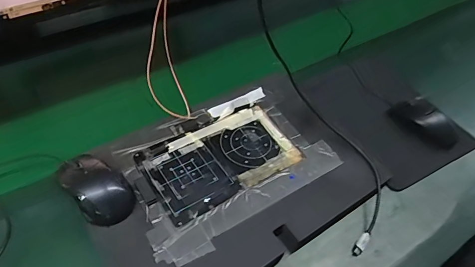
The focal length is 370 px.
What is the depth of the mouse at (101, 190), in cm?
46.4
